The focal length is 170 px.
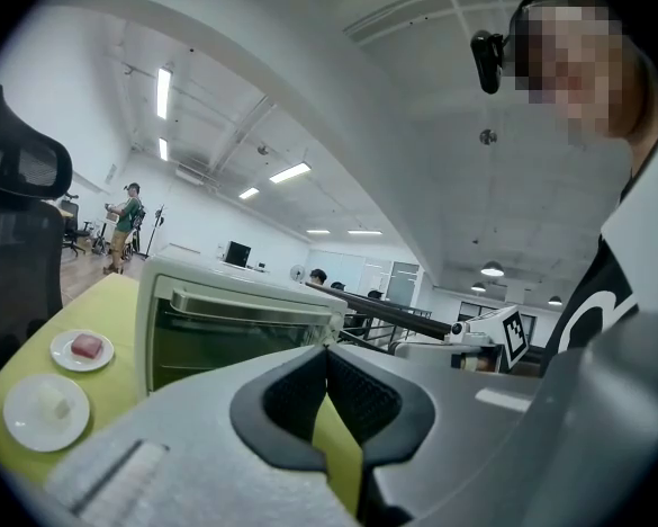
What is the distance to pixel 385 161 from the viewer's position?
5.219 ft

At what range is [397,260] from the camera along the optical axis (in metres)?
5.436

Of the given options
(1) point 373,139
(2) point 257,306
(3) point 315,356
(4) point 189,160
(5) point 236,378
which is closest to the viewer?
(5) point 236,378

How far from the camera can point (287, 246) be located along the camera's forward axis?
18.633ft

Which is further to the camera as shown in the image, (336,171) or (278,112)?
(336,171)

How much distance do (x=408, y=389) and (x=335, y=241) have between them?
6.018 metres

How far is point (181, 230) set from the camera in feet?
13.272

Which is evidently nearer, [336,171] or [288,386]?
[288,386]

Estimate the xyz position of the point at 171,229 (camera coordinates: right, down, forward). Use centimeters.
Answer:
(-462.5, -100.6, 383.6)

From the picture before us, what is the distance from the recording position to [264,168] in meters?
3.871

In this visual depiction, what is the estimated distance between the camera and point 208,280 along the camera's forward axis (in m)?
0.215

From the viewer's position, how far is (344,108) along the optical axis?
107.5cm

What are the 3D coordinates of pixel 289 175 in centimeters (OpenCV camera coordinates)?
(-77.4, -175.3, 307.9)

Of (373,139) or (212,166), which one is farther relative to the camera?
(212,166)

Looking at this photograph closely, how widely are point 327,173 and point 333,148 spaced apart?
2.411m

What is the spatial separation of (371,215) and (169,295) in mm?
4978

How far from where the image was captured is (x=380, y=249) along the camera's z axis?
18.780ft

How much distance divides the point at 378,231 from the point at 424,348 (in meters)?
5.504

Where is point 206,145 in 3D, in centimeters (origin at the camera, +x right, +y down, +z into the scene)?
(-305.8, -295.6, 315.0)

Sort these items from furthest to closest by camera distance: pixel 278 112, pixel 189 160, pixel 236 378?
1. pixel 189 160
2. pixel 278 112
3. pixel 236 378

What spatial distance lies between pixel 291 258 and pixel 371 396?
227.42 inches

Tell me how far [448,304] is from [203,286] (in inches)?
275.05

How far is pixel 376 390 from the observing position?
0.205 feet
